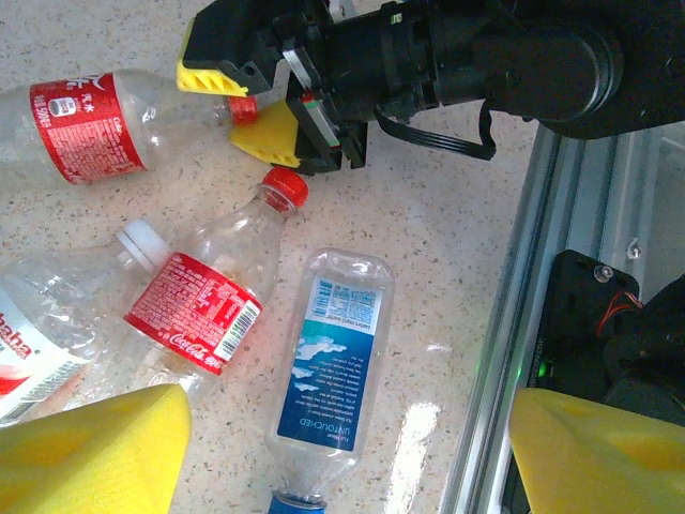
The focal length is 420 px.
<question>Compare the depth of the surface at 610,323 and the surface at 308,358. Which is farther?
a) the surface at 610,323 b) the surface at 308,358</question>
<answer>a</answer>
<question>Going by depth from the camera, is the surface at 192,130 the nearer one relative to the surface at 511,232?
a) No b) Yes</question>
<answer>b</answer>
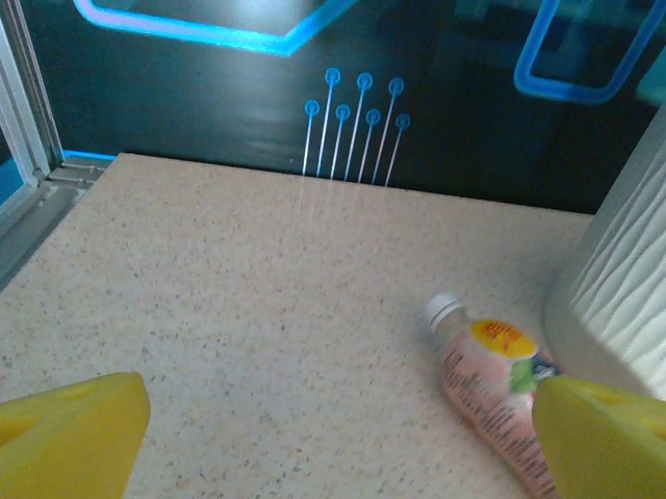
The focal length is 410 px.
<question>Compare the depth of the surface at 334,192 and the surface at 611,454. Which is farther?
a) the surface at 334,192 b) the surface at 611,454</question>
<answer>a</answer>
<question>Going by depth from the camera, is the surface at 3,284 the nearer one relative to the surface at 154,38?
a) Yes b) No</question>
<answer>a</answer>
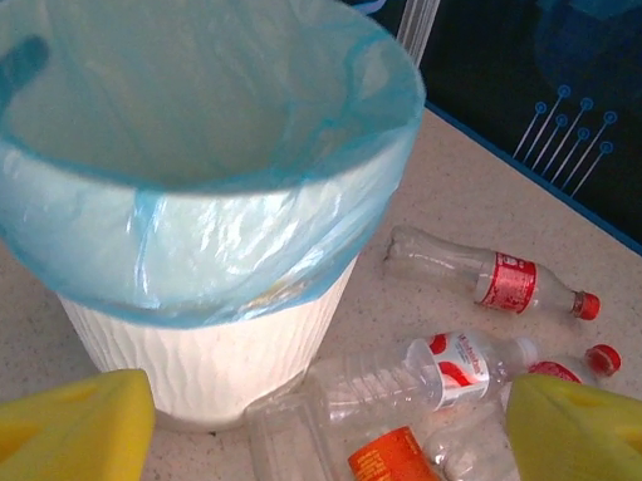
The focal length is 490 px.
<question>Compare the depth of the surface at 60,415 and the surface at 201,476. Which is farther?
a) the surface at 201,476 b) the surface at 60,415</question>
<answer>a</answer>
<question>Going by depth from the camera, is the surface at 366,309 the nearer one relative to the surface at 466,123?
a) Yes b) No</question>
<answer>a</answer>
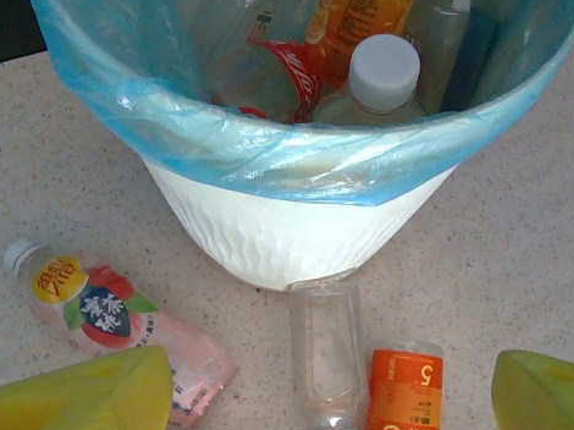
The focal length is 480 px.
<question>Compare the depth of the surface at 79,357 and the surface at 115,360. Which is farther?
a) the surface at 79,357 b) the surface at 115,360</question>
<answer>a</answer>
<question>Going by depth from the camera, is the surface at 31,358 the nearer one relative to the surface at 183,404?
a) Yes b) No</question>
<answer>b</answer>
